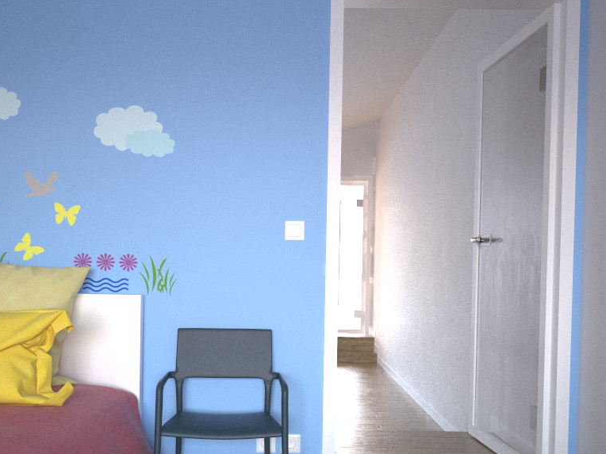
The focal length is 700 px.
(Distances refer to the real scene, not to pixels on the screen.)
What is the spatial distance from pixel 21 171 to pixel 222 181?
85 cm

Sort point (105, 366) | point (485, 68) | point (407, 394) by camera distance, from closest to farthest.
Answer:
point (105, 366)
point (485, 68)
point (407, 394)

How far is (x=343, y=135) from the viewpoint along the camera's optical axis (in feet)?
31.5

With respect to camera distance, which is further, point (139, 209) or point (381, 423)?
point (381, 423)

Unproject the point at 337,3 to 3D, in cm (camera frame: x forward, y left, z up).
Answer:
(301, -14, 93)

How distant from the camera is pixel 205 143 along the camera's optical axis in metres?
2.98

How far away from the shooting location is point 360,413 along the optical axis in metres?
5.71

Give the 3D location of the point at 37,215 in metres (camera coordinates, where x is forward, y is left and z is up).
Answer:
(2.94, 1.12, 0.05)

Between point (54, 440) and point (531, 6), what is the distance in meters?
2.60

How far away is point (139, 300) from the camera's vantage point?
2849mm

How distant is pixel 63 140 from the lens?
9.70ft

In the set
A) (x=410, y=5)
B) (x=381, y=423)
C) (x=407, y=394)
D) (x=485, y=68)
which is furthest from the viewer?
(x=407, y=394)

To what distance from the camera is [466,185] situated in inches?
192

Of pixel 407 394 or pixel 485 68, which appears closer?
pixel 485 68

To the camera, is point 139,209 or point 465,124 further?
point 465,124

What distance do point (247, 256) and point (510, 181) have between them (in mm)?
1415

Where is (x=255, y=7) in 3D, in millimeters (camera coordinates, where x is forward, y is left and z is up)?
(3013, 203, 917)

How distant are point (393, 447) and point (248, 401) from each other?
1058 mm

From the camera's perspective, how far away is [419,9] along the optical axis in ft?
16.8

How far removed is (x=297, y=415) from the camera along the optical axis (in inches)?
115

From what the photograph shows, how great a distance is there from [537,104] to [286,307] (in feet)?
4.80

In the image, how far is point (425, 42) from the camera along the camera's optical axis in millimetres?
6029

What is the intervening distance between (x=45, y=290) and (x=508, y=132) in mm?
2324
